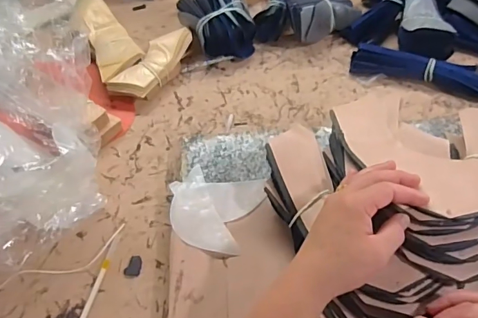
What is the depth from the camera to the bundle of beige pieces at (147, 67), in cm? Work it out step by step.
Edge pixels: (114, 94), (186, 28)
Real size across the view ≈ 14.9 cm
Apparent size = √((186 − 114)² + (94 − 28)²) = 98 px
Focal length ≈ 430 px
Depth = focal length × real size ÷ apparent size = 430 × 14.9 ÷ 98 = 65.4 cm
